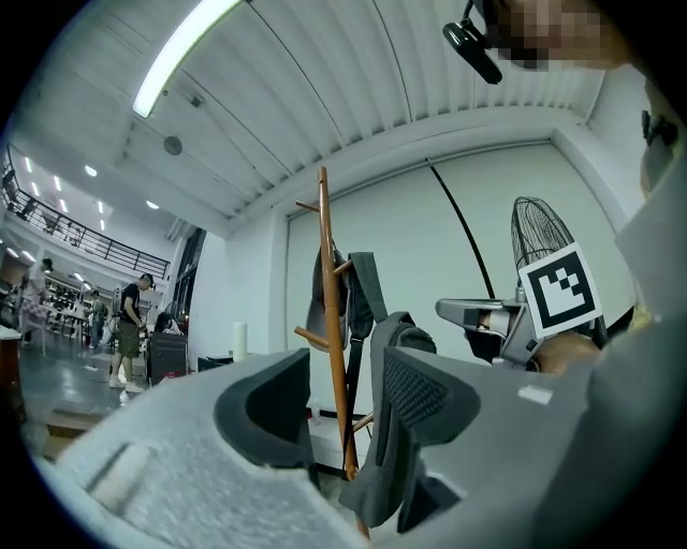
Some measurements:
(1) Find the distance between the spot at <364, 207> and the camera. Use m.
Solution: About 1.540 m.
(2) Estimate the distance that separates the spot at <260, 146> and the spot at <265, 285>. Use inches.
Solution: Approximately 58.0 in.
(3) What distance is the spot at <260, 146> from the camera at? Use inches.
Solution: About 52.4 in from the camera.
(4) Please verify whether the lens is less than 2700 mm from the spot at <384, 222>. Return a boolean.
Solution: True
